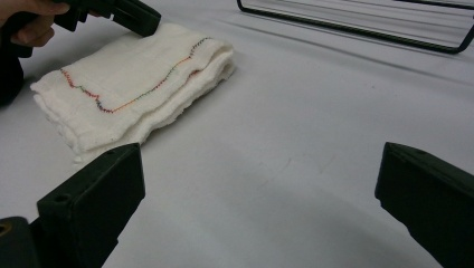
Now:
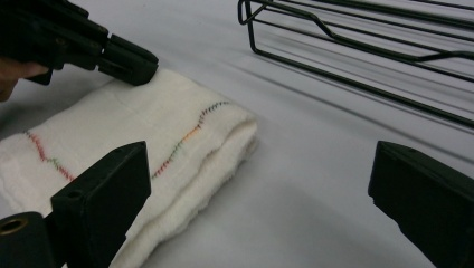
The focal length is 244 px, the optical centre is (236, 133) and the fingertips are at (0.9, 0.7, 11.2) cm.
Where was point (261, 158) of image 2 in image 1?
[237, 78]
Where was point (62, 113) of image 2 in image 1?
[86, 57]
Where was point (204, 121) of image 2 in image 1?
[194, 53]
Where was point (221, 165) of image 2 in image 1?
[203, 78]
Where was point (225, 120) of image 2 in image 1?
[209, 49]
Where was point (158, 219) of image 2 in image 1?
[153, 112]
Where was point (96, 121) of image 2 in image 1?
[112, 59]
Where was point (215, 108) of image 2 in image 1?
[202, 42]
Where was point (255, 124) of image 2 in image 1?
[231, 50]
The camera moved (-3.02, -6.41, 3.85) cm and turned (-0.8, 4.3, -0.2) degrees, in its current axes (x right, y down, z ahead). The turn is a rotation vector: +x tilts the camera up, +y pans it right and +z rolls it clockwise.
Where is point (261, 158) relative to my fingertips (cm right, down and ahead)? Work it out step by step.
Match in image 1: (237, 78)
Lens distortion: small
Without the rotation = (237, 78) rotated by (0.8, -4.3, 0.2) degrees = (219, 74)
Disparity in y = 74 - 158 = -84 px
Pixels from centre = 74 - 133 = -59 px
Depth = (focal length * move down - pixels from centre * move ahead) / disparity = (244 * (-6.41) - (-59) * 3.85) / (-84) = (-1564.04 - (-227.15)) / (-84) = -1336.89 / (-84) = 15.9 cm
Right of the camera = (x - centre x) * depth / focal length = (261 - 236) * 15.9 / 244 = 1.6 cm
Down from the camera = (y - centre y) * depth / focal length = (158 - 133) * 15.9 / 244 = 1.6 cm
From the fingertips = (right, down, depth) - fingertips = (1.6, 1.6, 15.9) - (0.9, 0.7, 11.2) = (0.7, 0.9, 4.7) cm
Between the fingers? no
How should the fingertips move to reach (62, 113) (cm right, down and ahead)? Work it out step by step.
Match in image 1: (86, 57)
Lens distortion: small
Without the rotation = (86, 57) rotated by (0.8, -4.3, 0.2) degrees = (59, 49)
Disparity in y = 49 - 113 = -64 px
Pixels from centre = 49 - 133 = -84 px
Depth = (focal length * move down - pixels from centre * move ahead) / disparity = (244 * (-6.41) - (-84) * 3.85) / (-64) = (-1564.04 - (-323.4)) / (-64) = -1240.64 / (-64) = 19.4 cm
Right of the camera ≈ -14.0 cm
Down from the camera ≈ -1.6 cm
From the fingertips = (right, down, depth) - fingertips = (-14.0, -1.6, 19.4) - (0.9, 0.7, 11.2) = (-14.9, -2.3, 8.2) cm
Between the fingers? no
